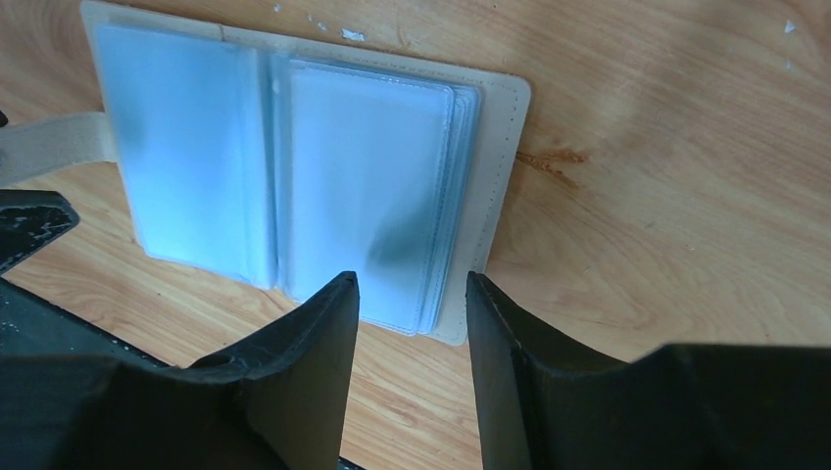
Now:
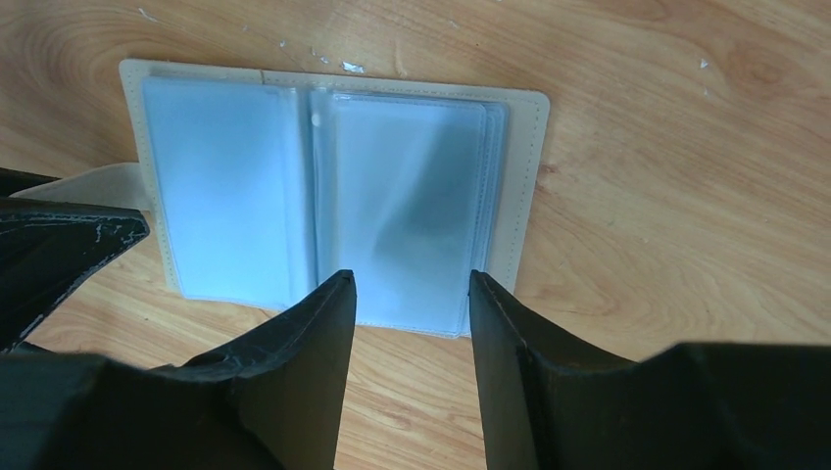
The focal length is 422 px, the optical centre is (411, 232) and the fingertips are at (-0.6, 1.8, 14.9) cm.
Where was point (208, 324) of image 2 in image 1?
[215, 304]
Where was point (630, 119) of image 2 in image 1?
[682, 100]
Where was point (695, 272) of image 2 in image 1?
[754, 289]
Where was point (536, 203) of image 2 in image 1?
[559, 197]
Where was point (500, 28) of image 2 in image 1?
out of view
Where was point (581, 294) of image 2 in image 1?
[609, 303]
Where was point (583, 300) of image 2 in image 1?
[611, 310]
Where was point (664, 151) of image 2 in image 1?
[725, 140]
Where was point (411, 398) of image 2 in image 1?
[417, 396]
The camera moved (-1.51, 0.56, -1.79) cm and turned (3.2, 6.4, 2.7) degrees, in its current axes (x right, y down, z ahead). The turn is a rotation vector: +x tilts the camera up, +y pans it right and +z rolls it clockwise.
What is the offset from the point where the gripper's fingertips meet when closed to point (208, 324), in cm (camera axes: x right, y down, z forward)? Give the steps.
Same point in image 1: (215, 304)
Lens distortion: small
Without the rotation = (215, 304) rotated by (-3.2, -6.4, -2.7) degrees = (156, 345)
Parallax in x = 156 − 208 = -52 px
Pixels from centre = 156 − 411 = -255 px
Depth = (focal length × move right − pixels from centre × move ahead) / parallax = (422 × (-1.51) − (-255) × (-1.79)) / (-52) = (-637.22 − 456.45) / (-52) = -1093.67 / (-52) = 21.0 cm
Right of the camera = (x − centre x) × depth / focal length = (208 − 411) × 21.0 / 422 = -10.1 cm
Down from the camera = (y − centre y) × depth / focal length = (324 − 232) × 21.0 / 422 = 4.6 cm
Offset = (right, down, depth) − fingertips = (-10.1, 4.6, 21.0) − (-0.6, 1.8, 14.9) = (-9.5, 2.8, 6.1) cm
Is that point where the fingertips would close? no
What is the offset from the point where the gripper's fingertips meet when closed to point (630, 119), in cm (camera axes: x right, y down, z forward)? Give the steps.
Same point in image 1: (682, 100)
Lens distortion: small
Without the rotation = (682, 100) rotated by (-3.2, -6.4, -2.7) degrees = (611, 122)
Parallax in x = 611 − 630 = -19 px
Pixels from centre = 611 − 411 = 200 px
Depth = (focal length × move right − pixels from centre × move ahead) / parallax = (422 × (-1.51) − 200 × (-1.79)) / (-19) = (-637.22 − (-358)) / (-19) = -279.22 / (-19) = 14.7 cm
Right of the camera = (x − centre x) × depth / focal length = (630 − 411) × 14.7 / 422 = 7.6 cm
Down from the camera = (y − centre y) × depth / focal length = (119 − 232) × 14.7 / 422 = -3.9 cm
Offset = (right, down, depth) − fingertips = (7.6, -3.9, 14.7) − (-0.6, 1.8, 14.9) = (8.2, -5.7, -0.2) cm
Is that point where the fingertips would close? no
